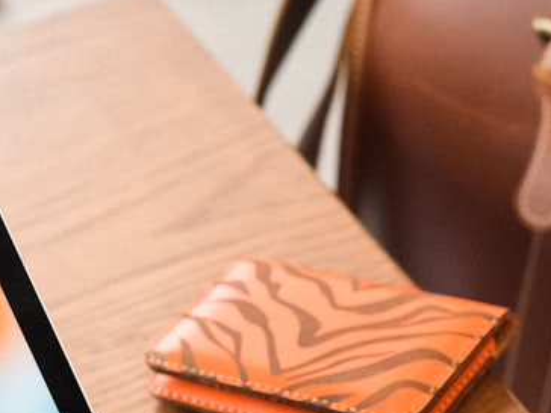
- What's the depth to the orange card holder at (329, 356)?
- 83 cm.
